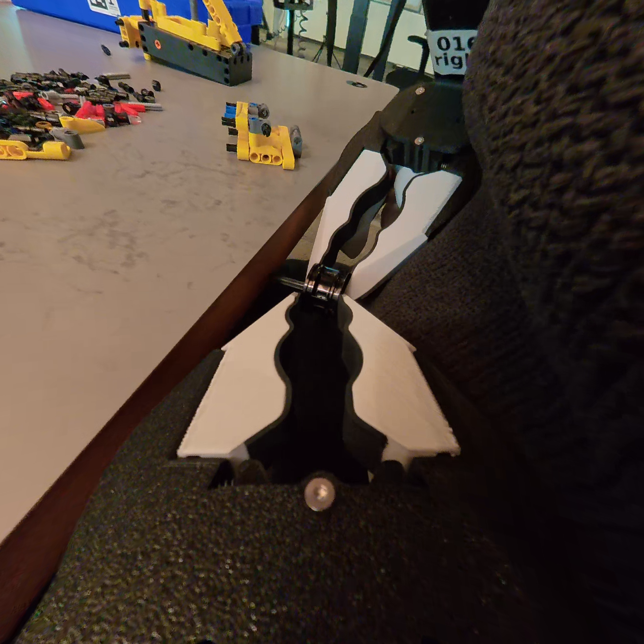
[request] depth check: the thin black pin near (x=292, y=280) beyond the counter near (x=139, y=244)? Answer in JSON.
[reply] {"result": true}
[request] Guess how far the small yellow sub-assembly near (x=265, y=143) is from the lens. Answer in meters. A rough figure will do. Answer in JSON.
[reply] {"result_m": 0.20}
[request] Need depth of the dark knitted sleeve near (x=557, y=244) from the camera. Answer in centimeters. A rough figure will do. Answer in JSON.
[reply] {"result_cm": 5}
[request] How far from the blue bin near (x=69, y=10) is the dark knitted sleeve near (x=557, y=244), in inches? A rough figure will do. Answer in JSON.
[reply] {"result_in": 25}
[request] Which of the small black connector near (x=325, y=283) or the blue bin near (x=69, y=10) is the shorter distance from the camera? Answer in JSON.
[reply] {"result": "small black connector"}
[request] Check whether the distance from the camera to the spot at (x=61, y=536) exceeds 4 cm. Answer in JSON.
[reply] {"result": true}
